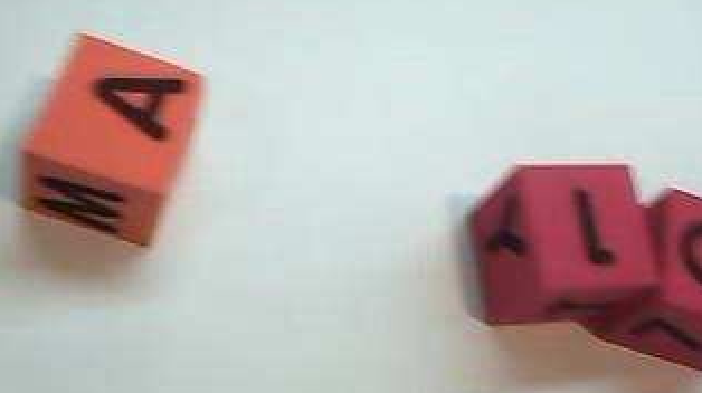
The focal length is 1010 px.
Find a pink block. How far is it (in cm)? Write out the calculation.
Pixel: (562, 228)
Endpoints: (477, 255), (647, 226)
Size in the image = sqrt((647 - 477)^2 + (255 - 226)^2) = 172 px
Real size ≈ 6.8 cm
Depth = focal length * real size / size in the image = 1010 * 6.8 / 172 = 39.9 cm
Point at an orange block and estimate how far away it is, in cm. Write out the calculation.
Pixel: (103, 148)
Endpoints: (77, 221), (139, 51)
Size in the image = sqrt((139 - 77)^2 + (221 - 51)^2) = 181 px
Real size ≈ 6.7 cm
Depth = focal length * real size / size in the image = 1010 * 6.7 / 181 = 37.4 cm
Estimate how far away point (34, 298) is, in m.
0.364
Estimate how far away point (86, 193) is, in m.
0.356
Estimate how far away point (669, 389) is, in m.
0.415
